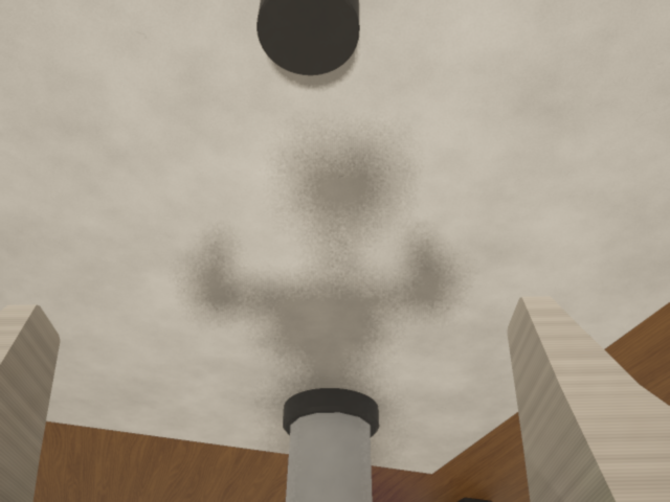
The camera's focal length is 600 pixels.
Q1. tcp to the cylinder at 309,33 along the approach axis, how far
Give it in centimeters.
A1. 14.3 cm

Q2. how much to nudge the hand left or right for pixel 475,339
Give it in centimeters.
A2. Right: 12.4 cm

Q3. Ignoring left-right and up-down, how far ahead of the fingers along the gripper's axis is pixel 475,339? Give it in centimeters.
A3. 17.3 cm

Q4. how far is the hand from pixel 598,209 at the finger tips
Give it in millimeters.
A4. 280 mm

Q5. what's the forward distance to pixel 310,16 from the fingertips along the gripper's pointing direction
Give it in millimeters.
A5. 143 mm

